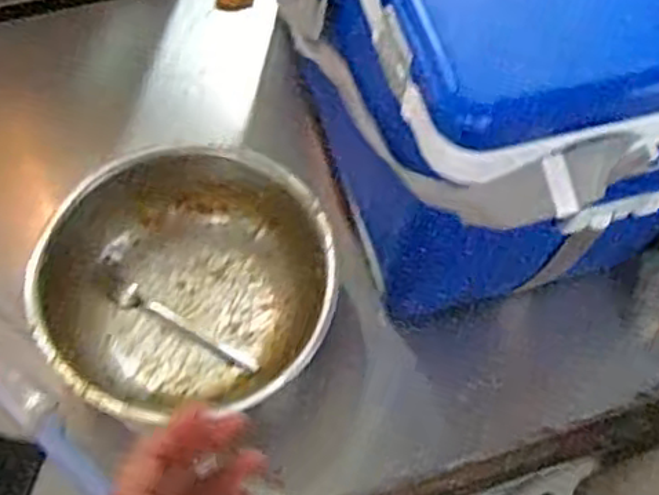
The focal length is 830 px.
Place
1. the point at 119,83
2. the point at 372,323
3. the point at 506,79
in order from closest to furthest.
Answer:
the point at 506,79
the point at 372,323
the point at 119,83

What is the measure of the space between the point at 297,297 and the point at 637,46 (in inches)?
16.38

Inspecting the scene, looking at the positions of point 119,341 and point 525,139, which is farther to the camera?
point 119,341

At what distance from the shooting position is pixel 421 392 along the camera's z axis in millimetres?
847

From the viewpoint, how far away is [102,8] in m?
1.053

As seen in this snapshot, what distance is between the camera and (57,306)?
81.9cm

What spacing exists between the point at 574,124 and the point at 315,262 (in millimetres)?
316

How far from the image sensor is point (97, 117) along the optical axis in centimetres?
109.6

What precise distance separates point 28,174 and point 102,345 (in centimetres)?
37.5

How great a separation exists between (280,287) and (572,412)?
0.342m

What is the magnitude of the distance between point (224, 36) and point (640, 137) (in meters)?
0.584

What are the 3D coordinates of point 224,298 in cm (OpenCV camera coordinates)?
(-10.9, 5.3, 86.4)

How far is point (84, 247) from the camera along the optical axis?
0.842 metres

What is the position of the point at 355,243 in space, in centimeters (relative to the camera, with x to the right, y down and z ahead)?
(2.7, -0.4, 87.4)

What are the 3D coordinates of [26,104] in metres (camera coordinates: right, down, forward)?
(-0.386, -0.183, 1.061)

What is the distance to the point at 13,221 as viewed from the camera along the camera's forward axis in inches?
43.16

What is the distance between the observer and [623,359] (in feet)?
2.916

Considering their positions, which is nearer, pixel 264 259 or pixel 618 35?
pixel 618 35

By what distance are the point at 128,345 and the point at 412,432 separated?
29.6 cm

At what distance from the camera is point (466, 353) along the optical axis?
0.848 metres

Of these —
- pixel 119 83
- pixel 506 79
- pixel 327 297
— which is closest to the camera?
pixel 506 79

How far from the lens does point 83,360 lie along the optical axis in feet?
2.645

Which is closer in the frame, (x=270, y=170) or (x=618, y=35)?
(x=618, y=35)
